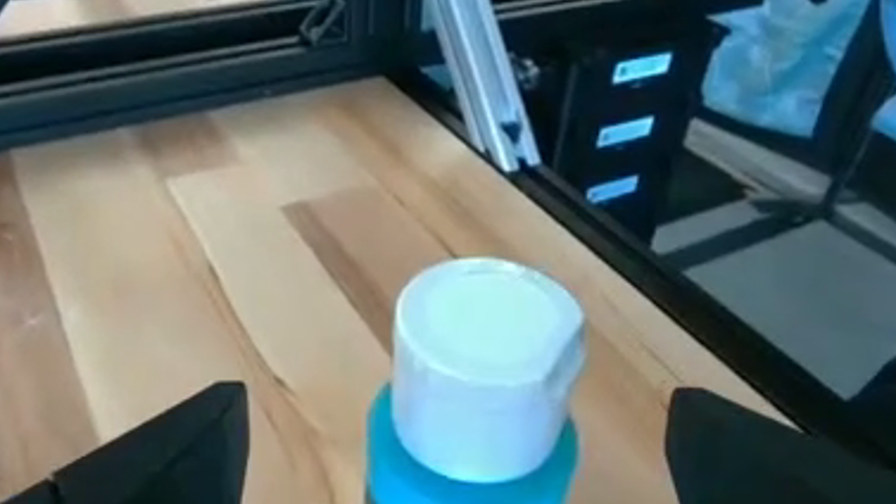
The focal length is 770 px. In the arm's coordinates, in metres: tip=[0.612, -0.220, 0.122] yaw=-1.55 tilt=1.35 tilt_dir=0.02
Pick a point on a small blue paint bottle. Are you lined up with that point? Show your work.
Small blue paint bottle: at (459, 490)
Spot straight below the gripper: (466, 434)
Error right in the picture ≈ 0.000 m
Error up in the picture ≈ -0.002 m
Picture right, in the arm's axes = (cos(yaw), sin(yaw)) = (cos(-1.55), sin(-1.55)) = (0.021, -1.000)
Picture up, in the arm's axes = (-sin(yaw), cos(yaw)) = (1.000, 0.021)
Move = error right × picture right + error up × picture up = 0.000 × (0.021, -1.000) + (-0.002) × (1.000, 0.021) = (-0.002, 0.000) m
New position = tip + move = (0.612, -0.220) + (-0.002, 0.000) = (0.610, -0.220) m
Distance to move = √((-0.002)² + 0.000²) = 0.002 m
Lined up (within 0.02 m)? 0.002 < 0.02, so yes
